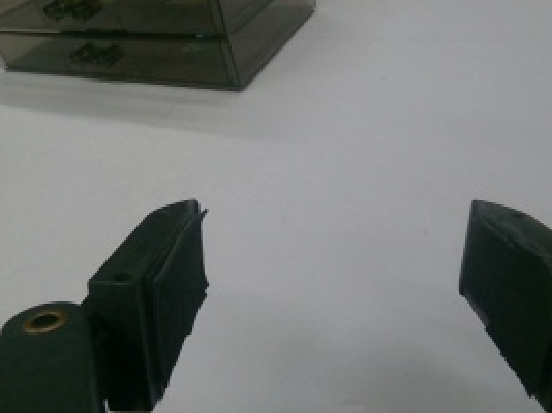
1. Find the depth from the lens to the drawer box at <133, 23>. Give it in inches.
About 11.5in.
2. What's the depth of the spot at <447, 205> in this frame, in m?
About 0.191m.
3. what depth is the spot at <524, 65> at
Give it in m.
About 0.263m.
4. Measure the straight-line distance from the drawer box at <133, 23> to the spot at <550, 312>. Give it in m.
About 0.292m.
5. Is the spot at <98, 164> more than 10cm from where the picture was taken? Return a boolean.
True
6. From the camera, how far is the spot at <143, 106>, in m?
About 0.300m.
